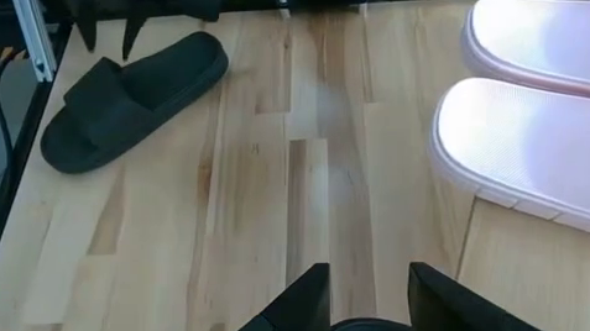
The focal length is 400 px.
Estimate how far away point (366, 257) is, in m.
0.398
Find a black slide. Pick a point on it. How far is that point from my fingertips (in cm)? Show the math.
Where the fingertips would meet: at (374, 278), depth ≈ 10.9 cm
Black slide: at (123, 100), depth ≈ 43.3 cm
Forward = object depth − fingertip depth = 43.3 − 10.9 = 32.4 cm
Right of the fingertips ≈ -24.2 cm
Down from the fingertips ≈ -13.8 cm
Straight-line distance = √(forward² + right² + down²) = √(32.4² + (-24.2)² + (-13.8)²) = 42.7 cm
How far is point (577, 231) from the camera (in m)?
0.250
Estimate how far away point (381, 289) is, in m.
0.386
